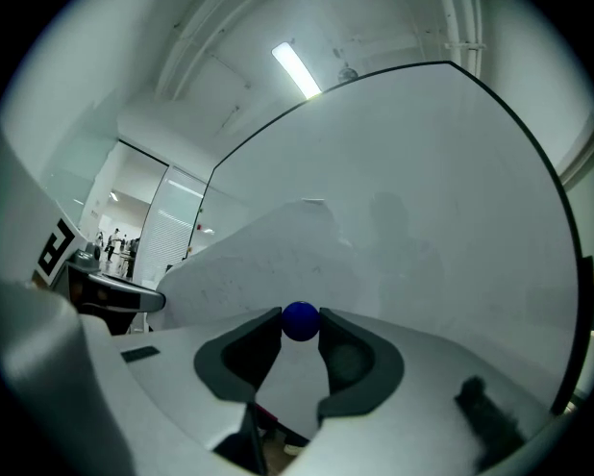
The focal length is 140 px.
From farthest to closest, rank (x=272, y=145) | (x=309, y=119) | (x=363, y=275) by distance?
(x=272, y=145) → (x=309, y=119) → (x=363, y=275)

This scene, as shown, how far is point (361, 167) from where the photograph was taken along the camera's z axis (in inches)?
8.54

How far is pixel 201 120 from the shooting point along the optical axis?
181.2cm

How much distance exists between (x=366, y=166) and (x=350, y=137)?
9.1 centimetres

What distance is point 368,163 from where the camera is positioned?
0.211 metres

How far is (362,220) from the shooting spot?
195 millimetres

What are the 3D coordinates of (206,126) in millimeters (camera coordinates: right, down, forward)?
(-1572, -1922, 1901)

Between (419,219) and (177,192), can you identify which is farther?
(177,192)

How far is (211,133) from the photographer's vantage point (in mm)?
2006

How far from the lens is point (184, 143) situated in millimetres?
1680

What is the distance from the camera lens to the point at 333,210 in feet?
0.746

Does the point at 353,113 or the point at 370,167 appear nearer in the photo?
the point at 370,167

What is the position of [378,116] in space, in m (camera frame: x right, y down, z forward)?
(0.164, -0.247, 0.220)

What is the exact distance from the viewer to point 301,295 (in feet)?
0.710

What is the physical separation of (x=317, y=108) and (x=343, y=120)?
0.148 meters

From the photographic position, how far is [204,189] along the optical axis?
2026 mm

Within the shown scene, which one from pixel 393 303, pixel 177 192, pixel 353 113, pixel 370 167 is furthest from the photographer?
pixel 177 192

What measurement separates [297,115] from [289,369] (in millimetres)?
652

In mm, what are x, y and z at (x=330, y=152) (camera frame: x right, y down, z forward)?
(67, -175, 267)

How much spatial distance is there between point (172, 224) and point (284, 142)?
2.138 meters

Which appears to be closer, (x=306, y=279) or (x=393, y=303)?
(x=393, y=303)

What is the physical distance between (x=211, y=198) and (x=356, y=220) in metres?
0.676

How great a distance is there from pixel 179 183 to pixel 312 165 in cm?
235.2
